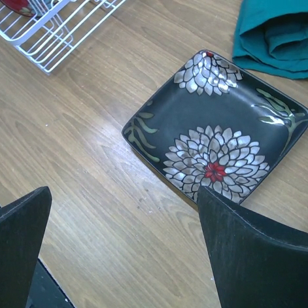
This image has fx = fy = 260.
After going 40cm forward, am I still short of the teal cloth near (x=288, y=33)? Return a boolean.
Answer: false
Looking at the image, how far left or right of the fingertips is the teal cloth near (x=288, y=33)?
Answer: 23.3cm to the right
